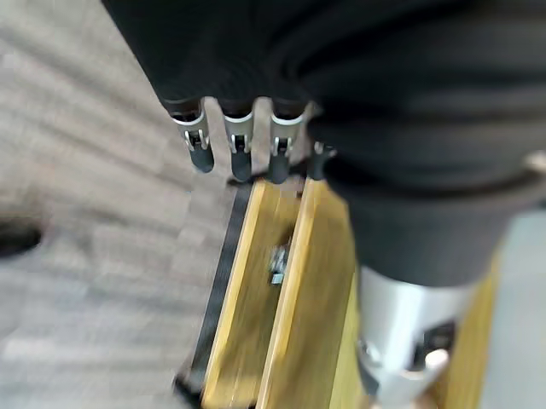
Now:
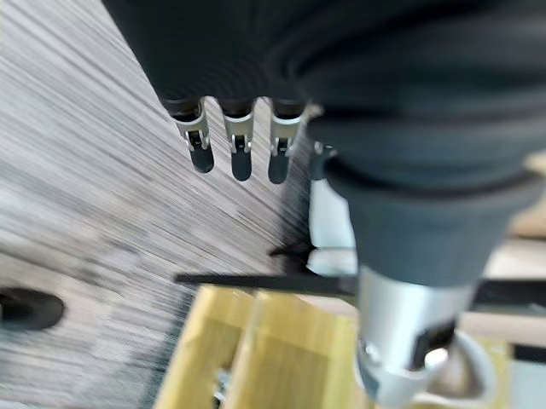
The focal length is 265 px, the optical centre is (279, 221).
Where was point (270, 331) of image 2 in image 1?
[319, 209]
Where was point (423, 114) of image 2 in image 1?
on the gripper
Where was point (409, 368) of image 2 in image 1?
on the gripper
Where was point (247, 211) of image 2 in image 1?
hidden
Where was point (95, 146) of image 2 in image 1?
hidden
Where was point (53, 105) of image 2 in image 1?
hidden
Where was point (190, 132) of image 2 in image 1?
on the gripper
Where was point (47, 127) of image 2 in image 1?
[114, 49]
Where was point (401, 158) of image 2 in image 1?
on the gripper
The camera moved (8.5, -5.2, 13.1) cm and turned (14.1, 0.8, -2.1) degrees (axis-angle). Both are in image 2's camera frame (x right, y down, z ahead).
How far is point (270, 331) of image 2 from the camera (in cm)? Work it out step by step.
Match in image 1: (319, 209)
Lens distortion: small
Without the rotation = (319, 209) rotated by (-14.1, -0.8, 2.1) degrees = (315, 276)
Shift in y = 276 - 331 = -55 px
Pixels from centre = 276 - 221 = 55 px
Depth = (focal length * move down - pixels from centre * move ahead) / shift = (265 * (-5.2) - 55 * 13.1) / (-55) = (-1378 - 720.5) / (-55) = -2098.5 / (-55) = 38.2 cm
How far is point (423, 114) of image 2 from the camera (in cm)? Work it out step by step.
Match in image 1: it moves with the camera, so can't triangulate
Depth by eye ~ 4.7 cm
